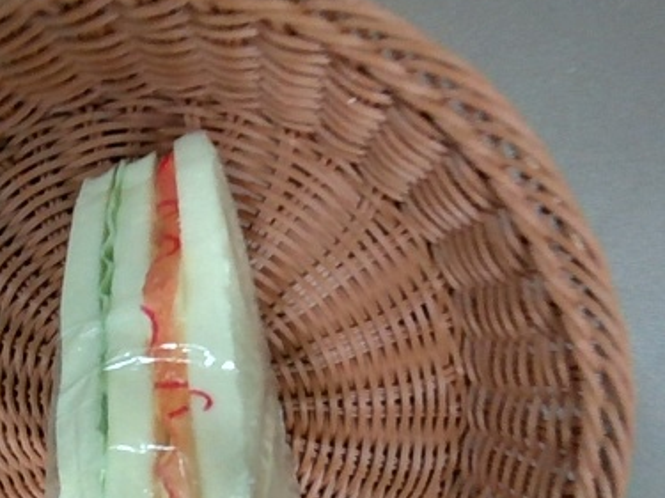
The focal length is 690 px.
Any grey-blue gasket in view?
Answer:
no
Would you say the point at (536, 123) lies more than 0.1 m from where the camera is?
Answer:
yes
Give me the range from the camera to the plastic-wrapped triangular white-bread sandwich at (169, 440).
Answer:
0.153 m
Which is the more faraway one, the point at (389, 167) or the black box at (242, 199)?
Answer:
I can't tell, because I don't see any black box.
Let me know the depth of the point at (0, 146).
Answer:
0.230 m
